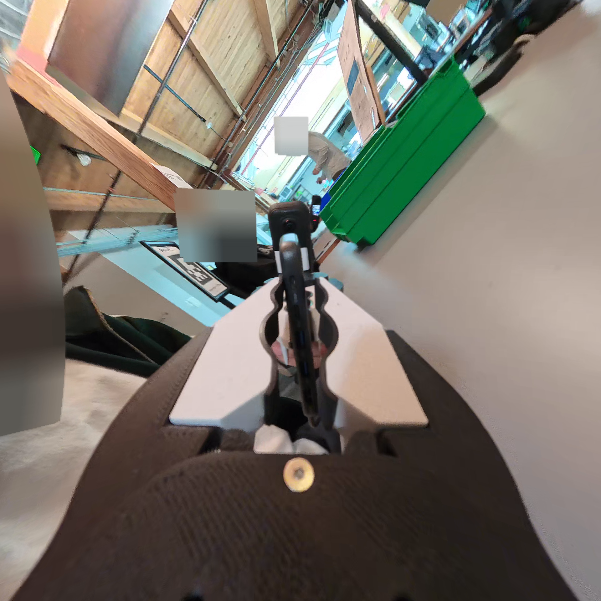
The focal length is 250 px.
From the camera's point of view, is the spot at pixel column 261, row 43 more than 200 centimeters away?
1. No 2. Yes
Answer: 2. Yes
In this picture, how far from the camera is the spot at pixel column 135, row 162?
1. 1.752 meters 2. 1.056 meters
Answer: 1. 1.752 meters
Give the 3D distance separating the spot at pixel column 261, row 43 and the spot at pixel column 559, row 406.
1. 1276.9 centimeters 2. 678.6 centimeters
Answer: 2. 678.6 centimeters
